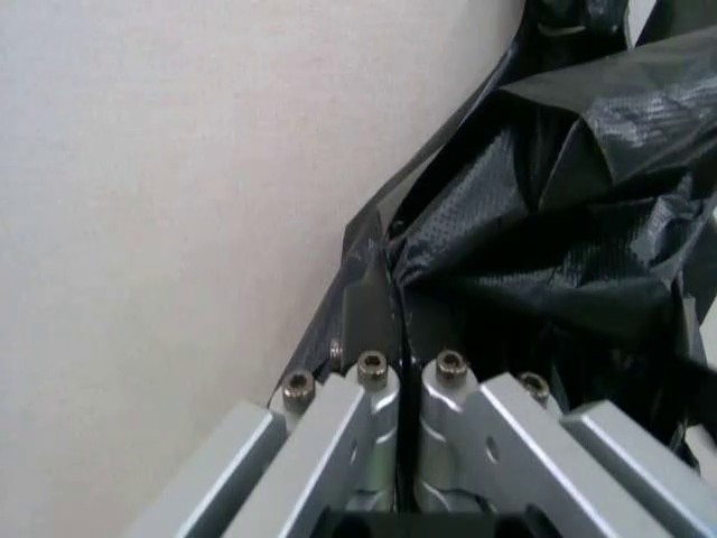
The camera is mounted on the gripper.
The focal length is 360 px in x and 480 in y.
Q: I'd like the distance from the camera to pixel 173,373. [cm] Roughly is fine. Answer in a sentence.
A: The distance between the lens and pixel 173,373 is 29 cm.
Q: Looking at this photo, what's the depth of the bag at 560,225, in cm? Roughly is fine. Answer in a sentence.
A: From where the picture was taken, the bag at 560,225 is about 11 cm away.
Q: How far is pixel 520,432 to the bag at 560,225, in cm? Roughly is fine. Answer in a sentence.
A: The direct distance between pixel 520,432 and the bag at 560,225 works out to 7 cm.
